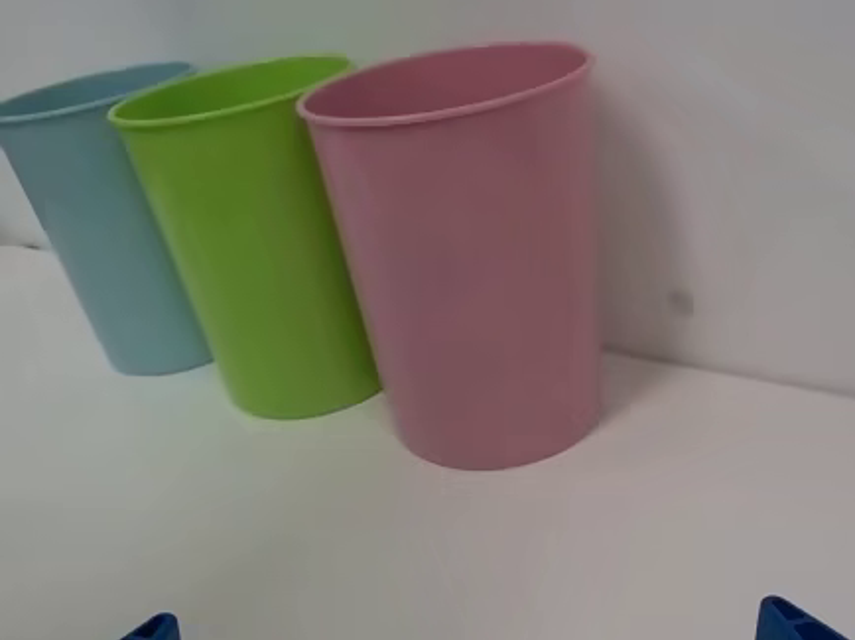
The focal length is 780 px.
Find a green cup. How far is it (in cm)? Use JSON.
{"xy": [247, 237], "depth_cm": 48.9}
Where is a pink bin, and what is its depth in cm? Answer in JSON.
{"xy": [463, 255], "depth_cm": 40.5}
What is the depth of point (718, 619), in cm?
37.0
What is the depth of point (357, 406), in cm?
57.5
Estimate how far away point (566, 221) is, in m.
0.416
